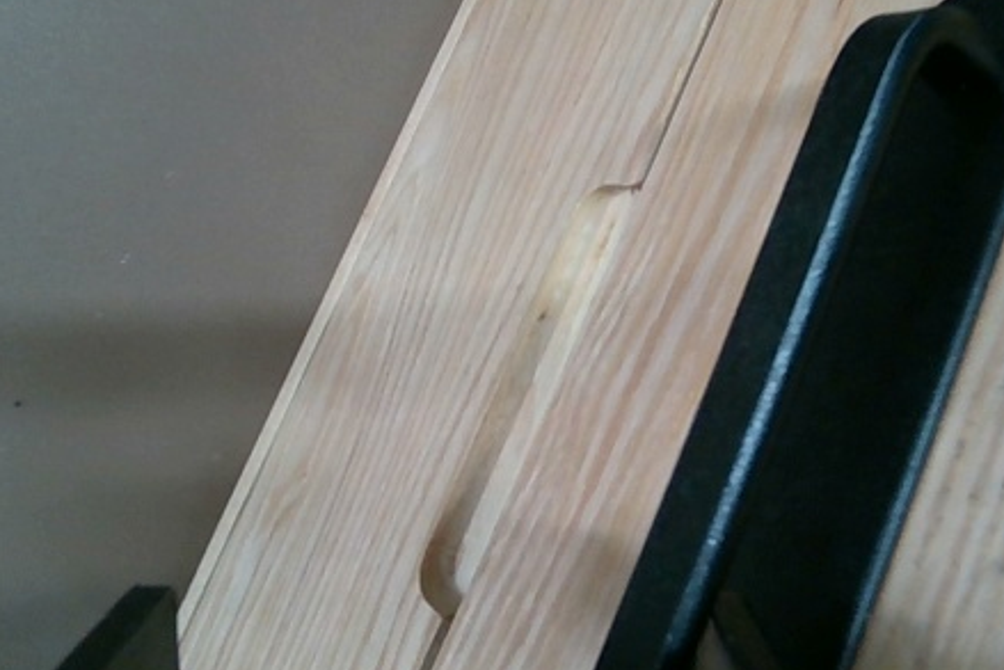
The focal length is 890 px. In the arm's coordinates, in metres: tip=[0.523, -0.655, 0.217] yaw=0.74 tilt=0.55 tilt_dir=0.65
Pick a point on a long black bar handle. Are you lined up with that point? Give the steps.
Long black bar handle: at (787, 403)
Where the gripper would land: (175, 314)
Offset right in the picture ~ 0.037 m
Offset up in the picture ~ 0.038 m, after correcting for the viewing angle (in raw pixels, the point is below the landing spot)
Picture right, in the arm's axes = (cos(yaw), sin(yaw)) = (cos(0.74), sin(0.74)) = (0.738, 0.674)
Picture up, in the arm's axes = (-sin(yaw), cos(yaw)) = (-0.674, 0.738)
Move = offset right * picture right + offset up * picture up = 0.037 * (0.738, 0.674) + 0.038 * (-0.674, 0.738) = (0.002, 0.053) m
Goal = tip + move = (0.523, -0.655) + (0.002, 0.053) = (0.525, -0.602) m
Distance to move = sqrt(0.002**2 + 0.053**2) = 0.053 m
Lined up (within 0.02 m)? 0.053 >= 0.02, so no
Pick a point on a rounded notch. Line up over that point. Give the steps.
Rounded notch: at (529, 378)
Where the gripper would land: (175, 314)
Offset right in the picture ~ 0.061 m
Offset up in the picture ~ 0.007 m, after correcting for the viewing angle (in raw pixels, the point is below the landing spot)
Picture right, in the arm's axes = (cos(yaw), sin(yaw)) = (cos(0.74), sin(0.74)) = (0.738, 0.674)
Picture up, in the arm's axes = (-sin(yaw), cos(yaw)) = (-0.674, 0.738)
Move = offset right * picture right + offset up * picture up = 0.061 * (0.738, 0.674) + 0.007 * (-0.674, 0.738) = (0.040, 0.046) m
Goal = tip + move = (0.523, -0.655) + (0.040, 0.046) = (0.563, -0.609) m
Distance to move = sqrt(0.040**2 + 0.046**2) = 0.061 m
Lined up before the move (within 0.02 m)? 0.061 >= 0.02, so no
